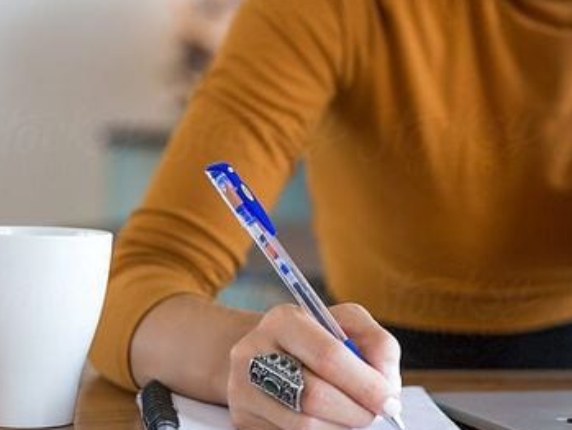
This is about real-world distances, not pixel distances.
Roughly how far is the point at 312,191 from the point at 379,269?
0.13 meters

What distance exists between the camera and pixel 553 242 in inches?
53.2

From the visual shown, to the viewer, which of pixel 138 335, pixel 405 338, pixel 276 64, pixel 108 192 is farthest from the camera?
pixel 108 192

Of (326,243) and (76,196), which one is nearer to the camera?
(326,243)

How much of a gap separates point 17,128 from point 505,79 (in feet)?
6.41

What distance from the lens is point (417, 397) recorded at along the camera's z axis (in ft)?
2.84

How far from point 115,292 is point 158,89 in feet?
6.95

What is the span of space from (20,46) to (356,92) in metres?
1.88

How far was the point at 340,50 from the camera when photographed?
49.3 inches

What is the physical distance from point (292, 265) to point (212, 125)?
39 cm

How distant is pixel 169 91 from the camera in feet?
10.1

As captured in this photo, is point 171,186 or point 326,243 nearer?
point 171,186

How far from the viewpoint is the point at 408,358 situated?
1390mm

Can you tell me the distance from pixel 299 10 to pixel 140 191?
1801 millimetres

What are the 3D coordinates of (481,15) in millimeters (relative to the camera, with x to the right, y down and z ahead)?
(186, -190, 1331)

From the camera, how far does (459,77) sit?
134cm

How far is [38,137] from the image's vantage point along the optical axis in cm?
316

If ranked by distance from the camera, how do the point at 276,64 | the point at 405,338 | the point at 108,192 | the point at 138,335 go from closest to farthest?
the point at 138,335 → the point at 276,64 → the point at 405,338 → the point at 108,192

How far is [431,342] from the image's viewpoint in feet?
4.57

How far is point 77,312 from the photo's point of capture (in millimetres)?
796

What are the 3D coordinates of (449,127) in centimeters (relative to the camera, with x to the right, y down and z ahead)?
(16, -8, 132)

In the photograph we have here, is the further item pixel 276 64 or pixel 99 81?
pixel 99 81

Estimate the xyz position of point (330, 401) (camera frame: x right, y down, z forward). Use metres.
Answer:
(0.02, 0.09, 0.72)
